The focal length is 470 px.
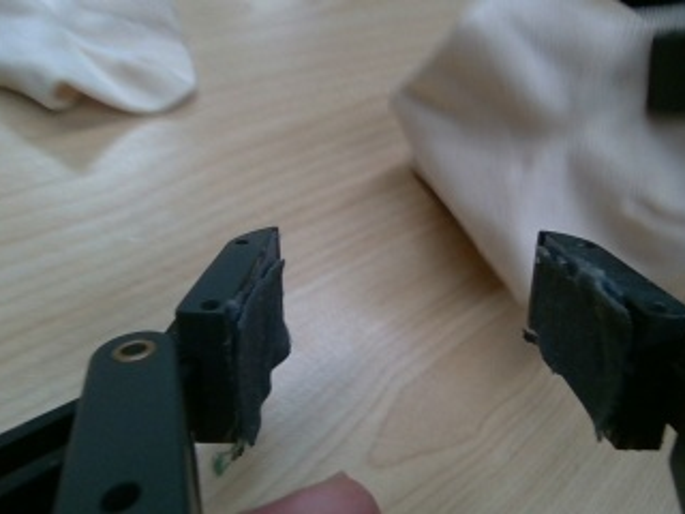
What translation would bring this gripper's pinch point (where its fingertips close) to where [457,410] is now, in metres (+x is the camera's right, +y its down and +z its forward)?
(0.019, 0.037, 0.022)

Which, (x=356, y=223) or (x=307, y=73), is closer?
(x=356, y=223)

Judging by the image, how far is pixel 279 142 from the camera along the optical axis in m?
0.191

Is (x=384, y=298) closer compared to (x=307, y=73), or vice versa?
(x=384, y=298)

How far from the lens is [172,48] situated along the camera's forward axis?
0.207 m

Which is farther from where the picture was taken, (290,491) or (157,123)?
(157,123)

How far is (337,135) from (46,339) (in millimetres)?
132

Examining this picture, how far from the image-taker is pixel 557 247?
0.277 feet

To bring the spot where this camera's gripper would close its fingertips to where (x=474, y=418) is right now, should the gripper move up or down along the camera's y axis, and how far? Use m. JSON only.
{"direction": "down", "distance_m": 0.040}

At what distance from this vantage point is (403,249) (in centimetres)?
16.9

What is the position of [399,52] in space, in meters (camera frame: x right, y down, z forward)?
(0.033, -0.117, 0.265)

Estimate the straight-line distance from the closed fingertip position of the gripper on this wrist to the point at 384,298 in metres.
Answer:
0.041

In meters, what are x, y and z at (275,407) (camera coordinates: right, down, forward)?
(-0.018, 0.040, 0.123)

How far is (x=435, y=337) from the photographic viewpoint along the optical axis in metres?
0.149

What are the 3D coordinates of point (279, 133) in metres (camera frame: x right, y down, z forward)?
(-0.026, -0.051, 0.194)

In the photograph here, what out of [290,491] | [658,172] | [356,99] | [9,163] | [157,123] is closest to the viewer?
[290,491]

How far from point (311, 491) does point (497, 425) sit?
0.058 m

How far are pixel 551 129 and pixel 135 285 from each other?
0.424 ft

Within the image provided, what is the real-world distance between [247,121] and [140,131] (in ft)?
0.136

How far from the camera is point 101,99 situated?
17.2 centimetres

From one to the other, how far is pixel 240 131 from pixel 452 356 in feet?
0.393

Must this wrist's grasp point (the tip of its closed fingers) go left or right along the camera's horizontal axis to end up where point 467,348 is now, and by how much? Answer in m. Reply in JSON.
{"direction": "right", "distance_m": 0.026}

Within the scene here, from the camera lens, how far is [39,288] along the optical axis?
0.425 feet

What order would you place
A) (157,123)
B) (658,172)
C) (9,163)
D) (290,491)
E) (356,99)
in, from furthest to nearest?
(356,99), (157,123), (9,163), (658,172), (290,491)

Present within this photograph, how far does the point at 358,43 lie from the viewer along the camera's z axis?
10.20 inches

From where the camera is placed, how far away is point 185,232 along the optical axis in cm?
15.2

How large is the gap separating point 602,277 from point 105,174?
0.153m
